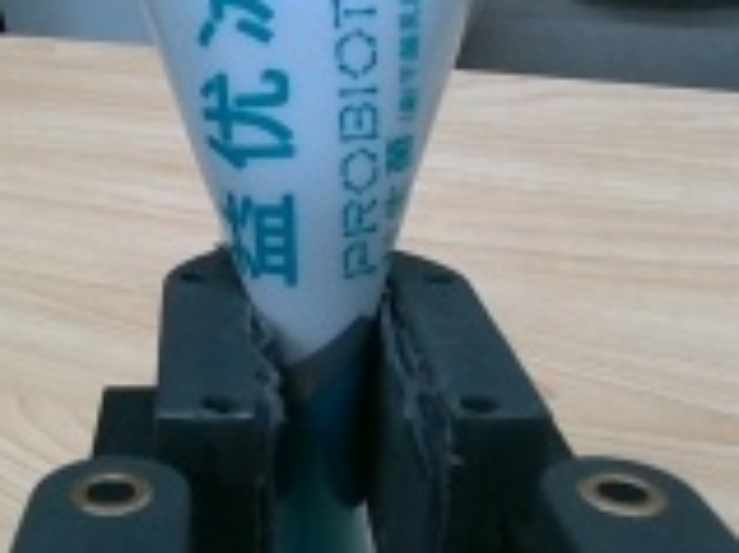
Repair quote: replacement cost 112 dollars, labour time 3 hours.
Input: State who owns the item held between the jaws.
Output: Can't tell from the photo
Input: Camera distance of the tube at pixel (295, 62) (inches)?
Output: 3.1 in
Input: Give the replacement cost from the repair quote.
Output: The replacement cost is 112 dollars.
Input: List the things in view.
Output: White container with teal lettering, black gripper, wood-grain surface
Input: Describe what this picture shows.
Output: A black gripper holds a white, tapering container with teal Chinese and English lettering above a light wood-grain surface.
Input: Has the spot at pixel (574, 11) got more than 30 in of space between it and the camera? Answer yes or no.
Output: yes
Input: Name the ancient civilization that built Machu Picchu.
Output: Machu Picchu was built by the Inca.
